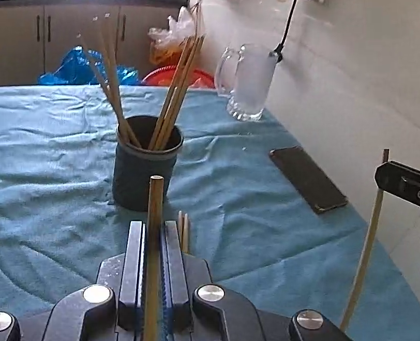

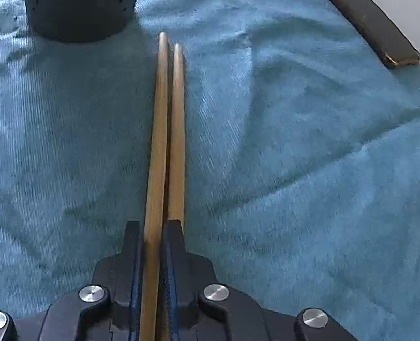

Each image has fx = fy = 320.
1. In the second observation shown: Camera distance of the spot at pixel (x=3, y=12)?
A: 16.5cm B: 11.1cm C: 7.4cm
A
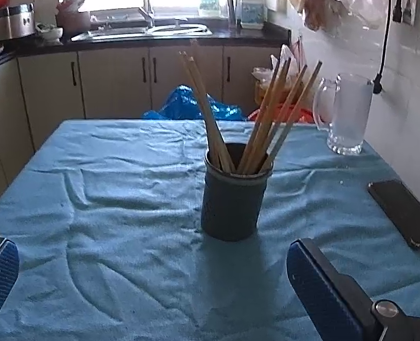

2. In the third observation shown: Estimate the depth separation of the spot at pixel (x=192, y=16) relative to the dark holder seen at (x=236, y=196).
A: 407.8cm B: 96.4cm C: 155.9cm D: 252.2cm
C
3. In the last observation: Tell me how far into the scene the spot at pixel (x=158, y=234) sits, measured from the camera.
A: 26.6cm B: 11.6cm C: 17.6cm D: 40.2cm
D
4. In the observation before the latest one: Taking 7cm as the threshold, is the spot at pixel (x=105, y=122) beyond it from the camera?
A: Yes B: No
A
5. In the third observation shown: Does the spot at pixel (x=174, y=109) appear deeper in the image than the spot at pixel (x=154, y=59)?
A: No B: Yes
A
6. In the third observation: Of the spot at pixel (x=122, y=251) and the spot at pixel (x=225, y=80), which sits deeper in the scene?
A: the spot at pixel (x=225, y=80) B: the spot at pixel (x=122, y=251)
A
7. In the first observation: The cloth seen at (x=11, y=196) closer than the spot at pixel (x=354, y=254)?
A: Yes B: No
A
